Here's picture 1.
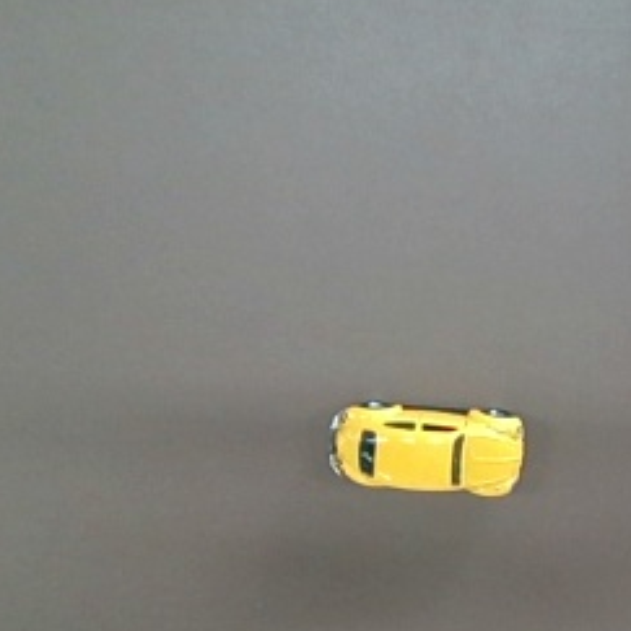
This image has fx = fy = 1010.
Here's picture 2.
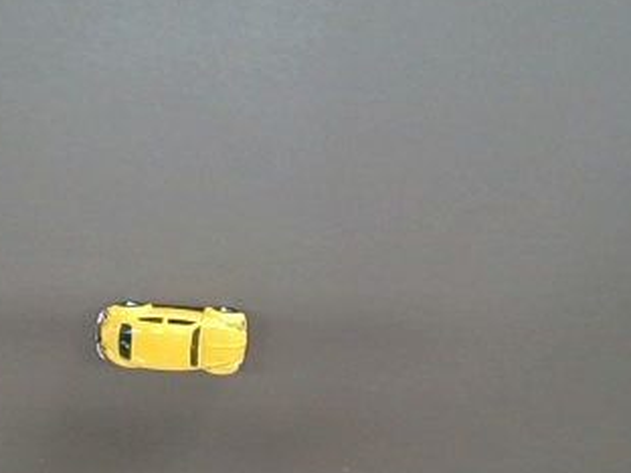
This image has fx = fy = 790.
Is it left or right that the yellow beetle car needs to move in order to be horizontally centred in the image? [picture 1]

left

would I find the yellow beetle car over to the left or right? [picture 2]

left

